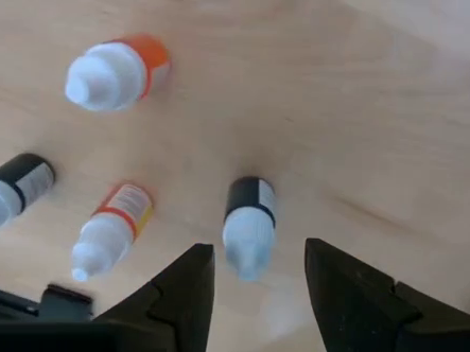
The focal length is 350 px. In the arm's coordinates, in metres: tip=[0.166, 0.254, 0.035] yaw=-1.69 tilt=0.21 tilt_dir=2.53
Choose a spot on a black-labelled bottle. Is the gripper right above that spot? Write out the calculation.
Black-labelled bottle: pixel (249, 222)
Spot straight below the gripper: (260, 250)
Offset right in the picture ≈ -0.004 m
Offset up in the picture ≈ 0.010 m
Picture right, in the arm's axes = (cos(yaw), sin(yaw)) = (cos(-1.69), sin(-1.69)) = (-0.119, -0.993)
Picture up, in the arm's axes = (-sin(yaw), cos(yaw)) = (0.993, -0.119)
Move = offset right × picture right + offset up × picture up = -0.004 × (-0.119, -0.993) + 0.010 × (0.993, -0.119) = (0.010, 0.003) m
Goal = tip + move = (0.166, 0.254) + (0.010, 0.003) = (0.176, 0.257) m
Length of the move = √(0.010² + 0.003²) = 0.010 m
Lined up (within 0.02 m)? 0.010 < 0.02, so yes
